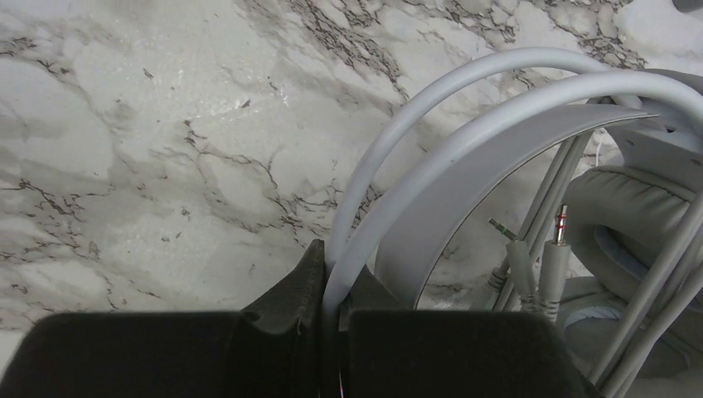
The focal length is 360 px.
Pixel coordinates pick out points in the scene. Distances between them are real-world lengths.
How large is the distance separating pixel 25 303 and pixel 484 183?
0.838 feet

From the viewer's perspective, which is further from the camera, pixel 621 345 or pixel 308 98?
pixel 308 98

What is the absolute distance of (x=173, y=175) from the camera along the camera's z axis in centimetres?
21.2

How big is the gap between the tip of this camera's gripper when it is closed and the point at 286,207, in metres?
0.090

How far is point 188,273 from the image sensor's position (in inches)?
8.73

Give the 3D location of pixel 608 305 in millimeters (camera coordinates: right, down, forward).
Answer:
(137, 56, 193)

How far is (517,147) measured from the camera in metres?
0.108

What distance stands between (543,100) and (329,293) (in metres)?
0.071

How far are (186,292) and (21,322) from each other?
9.0 cm

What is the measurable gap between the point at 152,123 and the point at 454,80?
176 millimetres

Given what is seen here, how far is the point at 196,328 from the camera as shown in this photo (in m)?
0.033

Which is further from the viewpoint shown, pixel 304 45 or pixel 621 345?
pixel 304 45

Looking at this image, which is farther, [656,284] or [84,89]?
[84,89]

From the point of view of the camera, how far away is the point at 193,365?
0.031m

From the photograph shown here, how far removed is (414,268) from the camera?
0.111m

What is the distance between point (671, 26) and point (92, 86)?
0.407 m

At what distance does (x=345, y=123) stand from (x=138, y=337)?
8.24 inches

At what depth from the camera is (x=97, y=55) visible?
19.5 centimetres

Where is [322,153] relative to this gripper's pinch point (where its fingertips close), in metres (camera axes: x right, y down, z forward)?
(-0.014, -0.050, 0.081)

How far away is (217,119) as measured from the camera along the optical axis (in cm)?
21.3

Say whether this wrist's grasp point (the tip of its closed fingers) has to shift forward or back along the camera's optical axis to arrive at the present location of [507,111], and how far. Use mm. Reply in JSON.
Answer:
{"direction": "back", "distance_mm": 63}

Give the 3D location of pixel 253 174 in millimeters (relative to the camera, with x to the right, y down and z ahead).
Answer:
(-63, -18, 222)

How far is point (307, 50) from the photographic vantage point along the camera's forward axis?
0.220 m

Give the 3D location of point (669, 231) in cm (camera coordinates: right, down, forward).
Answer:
(11.8, 1.1, 13.3)

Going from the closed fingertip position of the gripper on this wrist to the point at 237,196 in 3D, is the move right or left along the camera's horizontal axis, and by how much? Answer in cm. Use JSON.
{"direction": "left", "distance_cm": 6.6}
